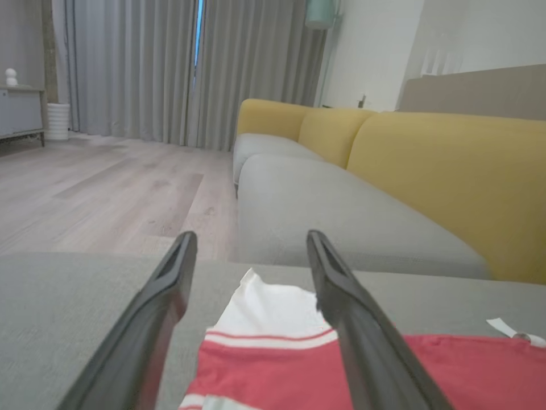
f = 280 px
The z-distance from the camera to the spot at pixel column 358, row 211 is 76.4 centimeters.
Judging by eye, the yellow backrest @ column 455, row 171 is 89.8 centimeters from the camera.
As the crow flies, the yellow backrest @ column 455, row 171 to the jersey @ column 483, row 370 is 77.9 centimeters.
The distance from the camera to the spot at pixel column 50, row 217 is 116.4 centimeters.
